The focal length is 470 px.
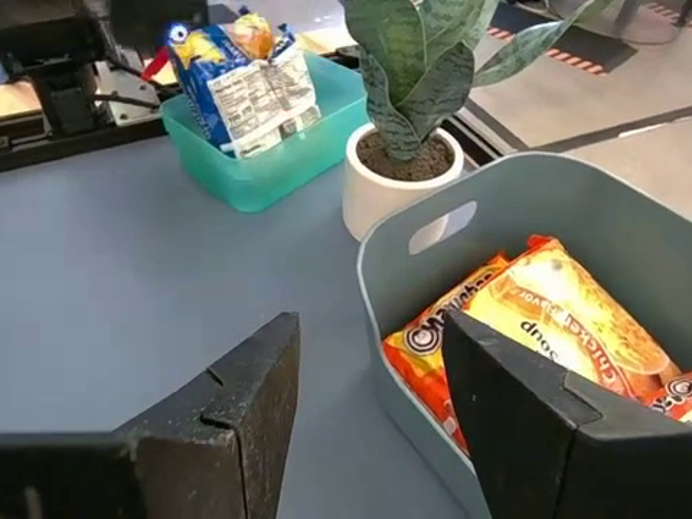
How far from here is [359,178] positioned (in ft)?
1.18

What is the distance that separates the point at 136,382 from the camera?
31.0 centimetres

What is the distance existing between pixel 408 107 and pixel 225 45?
0.661 ft

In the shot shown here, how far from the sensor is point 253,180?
39.4cm

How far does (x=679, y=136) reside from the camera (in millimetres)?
2098

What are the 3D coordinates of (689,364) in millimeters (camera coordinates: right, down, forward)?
(212, 64, 291)

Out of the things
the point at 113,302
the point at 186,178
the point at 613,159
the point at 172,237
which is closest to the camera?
the point at 113,302

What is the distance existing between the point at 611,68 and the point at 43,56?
9.342 feet

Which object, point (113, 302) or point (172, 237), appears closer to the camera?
point (113, 302)

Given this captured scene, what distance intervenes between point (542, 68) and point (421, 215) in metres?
2.65

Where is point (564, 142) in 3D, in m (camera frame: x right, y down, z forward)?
(0.942, -0.508, 2.040)

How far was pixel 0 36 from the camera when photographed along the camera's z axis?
372mm

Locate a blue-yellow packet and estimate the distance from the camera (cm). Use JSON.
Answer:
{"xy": [240, 72], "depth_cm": 40.2}

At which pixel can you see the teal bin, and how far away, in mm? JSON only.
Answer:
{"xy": [265, 180], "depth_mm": 405}

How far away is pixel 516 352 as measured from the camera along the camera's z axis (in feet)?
0.28

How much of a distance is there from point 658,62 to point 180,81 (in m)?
3.00

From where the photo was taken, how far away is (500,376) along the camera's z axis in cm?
7.9

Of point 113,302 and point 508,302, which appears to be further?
point 113,302

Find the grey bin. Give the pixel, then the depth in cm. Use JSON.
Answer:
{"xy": [686, 247], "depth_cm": 27.0}

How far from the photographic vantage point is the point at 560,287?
0.28 metres
